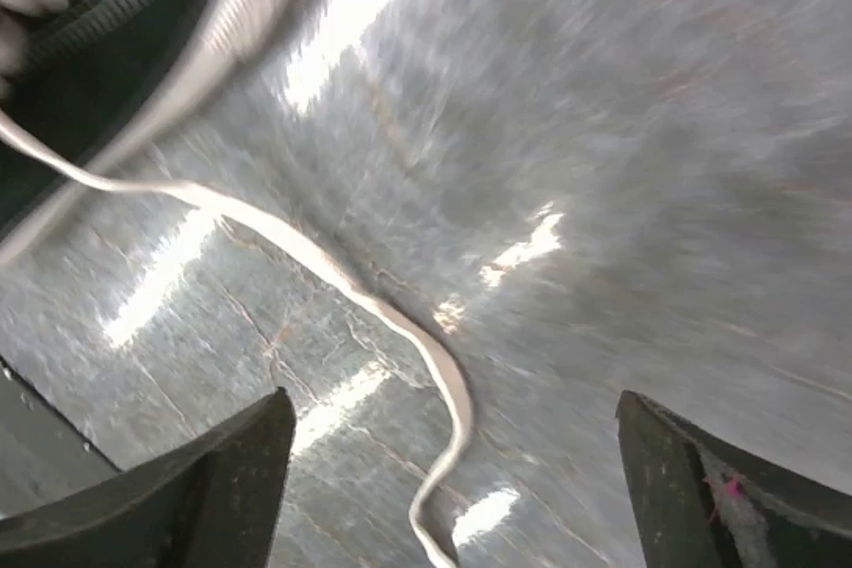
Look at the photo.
the shoe @ (143, 30) L-R distance from jaws ... left: 3.4 inches
the shoe @ (143, 30) forward separation from fingertips along the approach axis ... 3.7 inches
